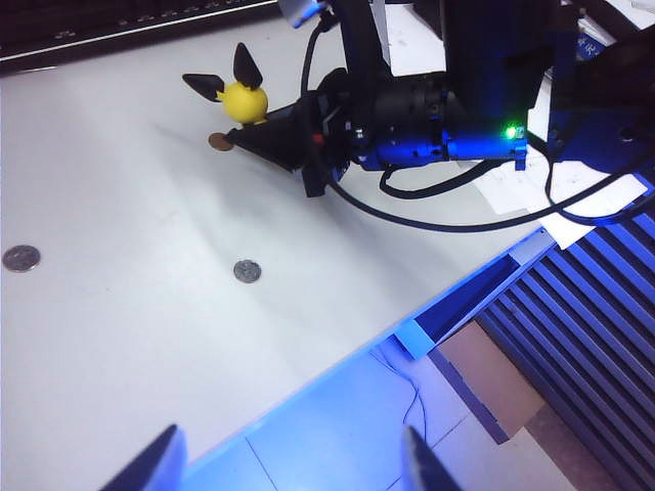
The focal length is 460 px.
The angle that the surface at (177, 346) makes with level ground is 0 deg.
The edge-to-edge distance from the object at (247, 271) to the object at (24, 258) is 4.5 inches.
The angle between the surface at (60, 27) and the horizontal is 66 deg.
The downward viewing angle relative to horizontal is 49 deg.
